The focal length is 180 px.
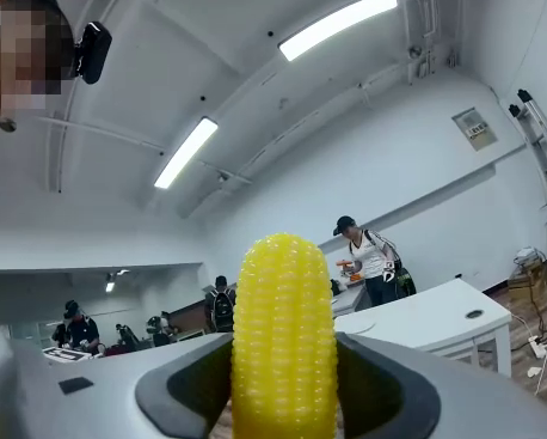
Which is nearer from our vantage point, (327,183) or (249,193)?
(327,183)

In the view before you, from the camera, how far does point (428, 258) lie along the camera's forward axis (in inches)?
67.44

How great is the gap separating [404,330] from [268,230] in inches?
100.55

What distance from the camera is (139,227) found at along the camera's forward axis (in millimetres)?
2838

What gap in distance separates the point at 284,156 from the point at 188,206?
2221 mm

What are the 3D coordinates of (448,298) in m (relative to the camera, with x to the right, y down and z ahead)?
(0.791, 0.331, 0.557)

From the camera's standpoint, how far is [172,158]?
6.426 ft

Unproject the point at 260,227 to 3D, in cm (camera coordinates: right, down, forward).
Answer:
(-21.5, 14.0, 307.5)

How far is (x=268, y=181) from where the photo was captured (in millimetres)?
3102

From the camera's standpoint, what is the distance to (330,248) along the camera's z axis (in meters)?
2.475

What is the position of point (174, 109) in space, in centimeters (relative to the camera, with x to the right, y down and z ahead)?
(-122.5, -139.3, 199.3)

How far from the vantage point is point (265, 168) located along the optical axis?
3.175 metres

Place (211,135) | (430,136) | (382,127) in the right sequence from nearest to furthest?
(430,136) → (382,127) → (211,135)

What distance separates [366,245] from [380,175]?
1.017 meters

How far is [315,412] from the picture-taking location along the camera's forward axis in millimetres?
54

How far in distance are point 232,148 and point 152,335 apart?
469.3 cm

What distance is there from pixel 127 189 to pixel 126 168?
53.4 cm

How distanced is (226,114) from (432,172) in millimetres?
2590

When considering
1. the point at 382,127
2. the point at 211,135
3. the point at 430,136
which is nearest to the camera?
the point at 430,136

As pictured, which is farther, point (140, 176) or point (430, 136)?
point (140, 176)

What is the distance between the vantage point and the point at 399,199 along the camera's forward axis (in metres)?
1.940

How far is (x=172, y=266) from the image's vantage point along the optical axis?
3.183m

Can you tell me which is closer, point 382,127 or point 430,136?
point 430,136
